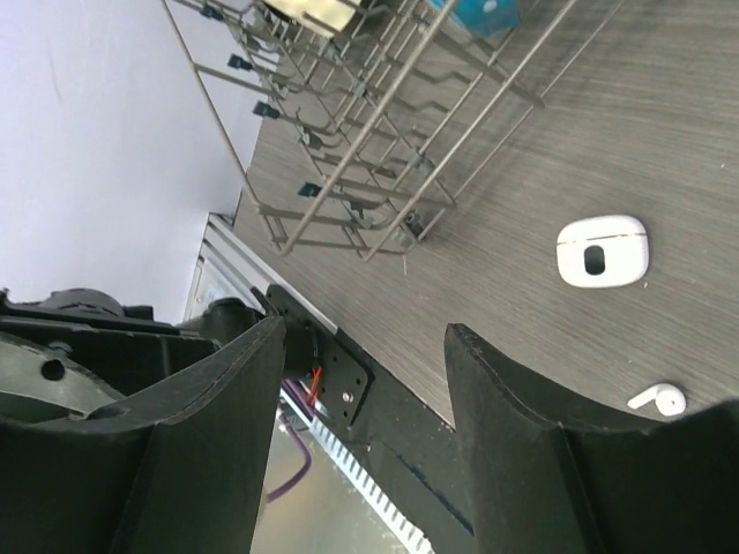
Is the white charging case located at column 602, row 251 right of the gripper or left of it?
Right for the white charging case located at column 602, row 251.
please estimate depth for the white charging case located at column 602, row 251
Roughly 10.8 inches from the viewpoint.
